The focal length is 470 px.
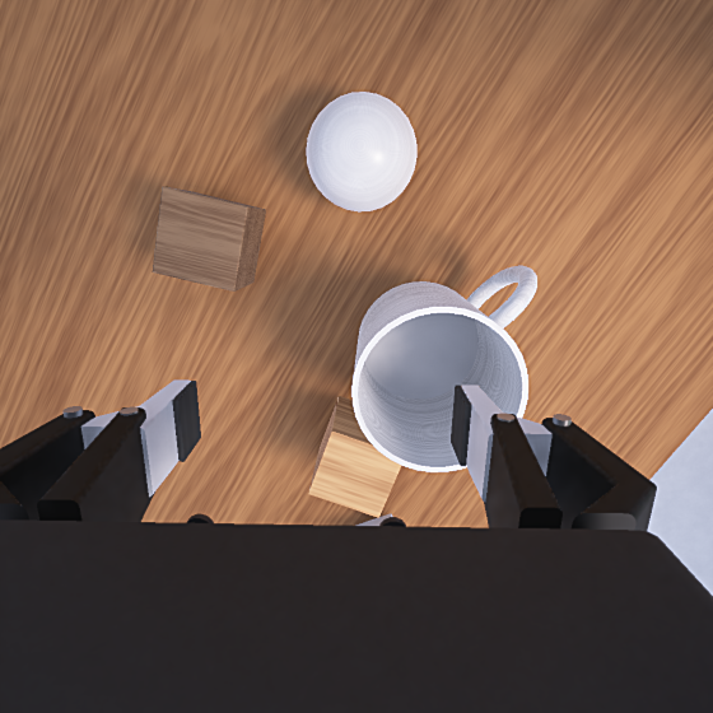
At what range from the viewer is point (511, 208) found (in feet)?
1.064

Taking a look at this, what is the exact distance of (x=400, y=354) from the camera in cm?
35.0

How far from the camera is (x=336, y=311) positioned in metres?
0.347

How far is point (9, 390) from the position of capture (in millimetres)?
373

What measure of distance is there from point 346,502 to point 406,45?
0.298 meters

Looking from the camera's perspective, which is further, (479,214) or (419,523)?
(419,523)

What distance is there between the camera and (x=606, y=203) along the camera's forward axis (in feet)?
1.055

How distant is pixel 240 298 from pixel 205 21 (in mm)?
177

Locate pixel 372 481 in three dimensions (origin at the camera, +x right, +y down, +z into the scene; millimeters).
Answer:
(10, 82, 310)

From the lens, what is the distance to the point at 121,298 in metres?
0.350

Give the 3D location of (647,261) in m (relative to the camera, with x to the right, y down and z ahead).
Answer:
(0.204, -0.066, 0.331)

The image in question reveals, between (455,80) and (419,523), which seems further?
(419,523)

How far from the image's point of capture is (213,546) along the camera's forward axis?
7.3cm

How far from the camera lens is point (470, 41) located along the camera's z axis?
0.299m

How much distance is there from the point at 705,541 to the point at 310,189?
4.699 ft

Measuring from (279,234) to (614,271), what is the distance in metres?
0.238
